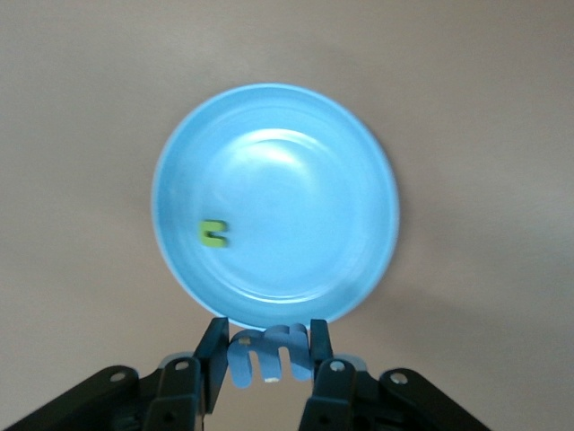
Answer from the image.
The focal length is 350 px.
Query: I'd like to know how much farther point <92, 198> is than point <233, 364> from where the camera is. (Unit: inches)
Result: 7.2 in
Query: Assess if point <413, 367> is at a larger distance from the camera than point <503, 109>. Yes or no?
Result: yes
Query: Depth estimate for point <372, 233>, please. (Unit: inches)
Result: 10.7 in
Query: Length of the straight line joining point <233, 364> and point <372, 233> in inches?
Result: 6.3 in
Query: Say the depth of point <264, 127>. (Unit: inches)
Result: 11.1 in
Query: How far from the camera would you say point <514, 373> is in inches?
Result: 11.2 in
